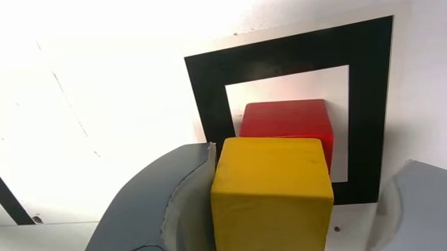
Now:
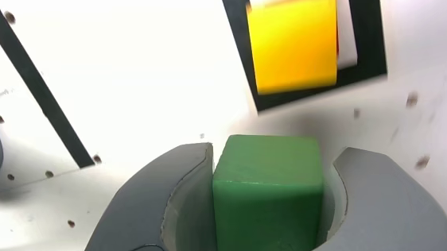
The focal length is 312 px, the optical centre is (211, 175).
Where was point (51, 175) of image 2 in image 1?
out of view
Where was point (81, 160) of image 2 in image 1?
[19, 217]
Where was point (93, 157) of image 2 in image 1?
[33, 217]
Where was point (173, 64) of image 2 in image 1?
[128, 146]
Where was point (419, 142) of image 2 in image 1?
out of view
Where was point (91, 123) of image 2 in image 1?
[29, 185]
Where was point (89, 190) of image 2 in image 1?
[29, 244]
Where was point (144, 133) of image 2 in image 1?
[92, 205]
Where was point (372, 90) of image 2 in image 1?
[357, 209]
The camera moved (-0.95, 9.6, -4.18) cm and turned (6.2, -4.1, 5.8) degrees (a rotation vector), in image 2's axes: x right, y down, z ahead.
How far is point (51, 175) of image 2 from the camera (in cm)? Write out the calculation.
In image 1: out of view, so can't triangulate
Estimated depth ≈ 32.9 cm
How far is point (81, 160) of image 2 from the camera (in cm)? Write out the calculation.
In image 1: (19, 217)
Lens distortion: small
Without the rotation = (19, 217) rotated by (-6.2, 4.1, -5.8) degrees = (51, 268)
Disparity in y = 268 − 160 = 108 px
Pixels from centre = 268 − 175 = 93 px
Depth = (focal length × move down − pixels from centre × move ahead) ÷ disparity = (312 × 9.6 − 93 × (-4.18)) ÷ 108 = (2995.2 − (-388.74)) ÷ 108 = 3383.94 ÷ 108 = 31.3 cm
